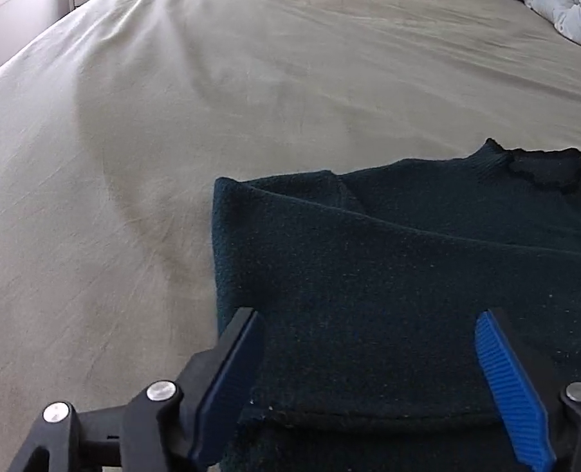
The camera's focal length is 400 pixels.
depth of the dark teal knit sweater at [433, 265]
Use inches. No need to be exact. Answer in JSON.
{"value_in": 9}
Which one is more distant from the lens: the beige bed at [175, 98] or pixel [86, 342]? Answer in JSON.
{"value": "beige bed at [175, 98]"}
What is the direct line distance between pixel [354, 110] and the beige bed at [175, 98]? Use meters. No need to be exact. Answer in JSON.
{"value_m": 0.16}
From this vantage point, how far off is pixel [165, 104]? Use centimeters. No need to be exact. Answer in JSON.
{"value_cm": 32}
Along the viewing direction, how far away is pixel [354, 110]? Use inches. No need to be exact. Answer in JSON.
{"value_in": 14}
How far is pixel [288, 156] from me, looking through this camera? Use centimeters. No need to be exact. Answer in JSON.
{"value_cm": 29}
